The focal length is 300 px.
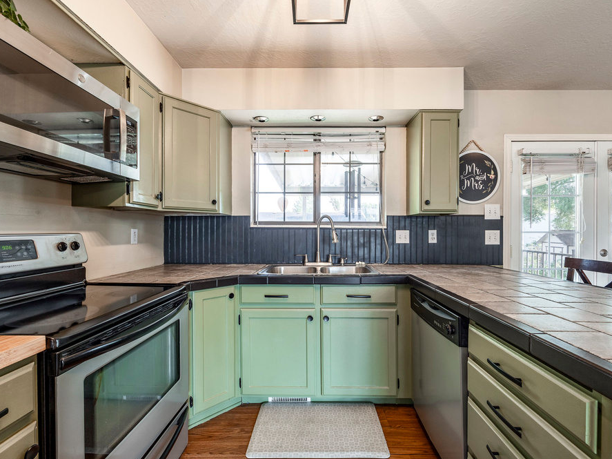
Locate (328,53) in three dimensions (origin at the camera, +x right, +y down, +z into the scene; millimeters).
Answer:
(151, -1190, 2039)

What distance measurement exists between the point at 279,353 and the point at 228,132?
1.76 m

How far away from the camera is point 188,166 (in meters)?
2.11

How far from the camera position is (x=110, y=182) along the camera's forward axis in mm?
1635

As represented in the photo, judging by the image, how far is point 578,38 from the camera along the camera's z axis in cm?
189

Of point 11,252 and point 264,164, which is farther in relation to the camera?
point 264,164

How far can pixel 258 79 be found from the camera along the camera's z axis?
88.3 inches

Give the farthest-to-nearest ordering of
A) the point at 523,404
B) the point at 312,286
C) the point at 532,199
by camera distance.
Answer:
1. the point at 532,199
2. the point at 312,286
3. the point at 523,404

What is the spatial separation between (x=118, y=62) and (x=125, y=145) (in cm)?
57

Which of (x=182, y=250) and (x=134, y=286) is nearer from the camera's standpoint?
(x=134, y=286)

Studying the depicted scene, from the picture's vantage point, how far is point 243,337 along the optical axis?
196 cm

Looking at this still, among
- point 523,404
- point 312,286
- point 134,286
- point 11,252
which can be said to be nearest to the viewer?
point 523,404

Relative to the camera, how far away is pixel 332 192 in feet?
8.69

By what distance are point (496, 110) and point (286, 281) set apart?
2318 mm

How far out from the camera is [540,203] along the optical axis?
2.55 metres

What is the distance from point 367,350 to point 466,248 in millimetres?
1297

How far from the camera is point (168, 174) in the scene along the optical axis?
78.7 inches

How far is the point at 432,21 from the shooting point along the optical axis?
5.67 ft

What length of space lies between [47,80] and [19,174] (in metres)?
0.54

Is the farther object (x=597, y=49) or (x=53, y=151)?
(x=597, y=49)

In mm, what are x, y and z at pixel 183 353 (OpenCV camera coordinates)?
(-642, 647, 1589)

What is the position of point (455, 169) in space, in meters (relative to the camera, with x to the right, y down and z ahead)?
(1.13, -0.45, 2.25)

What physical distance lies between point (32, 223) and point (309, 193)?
5.97 ft
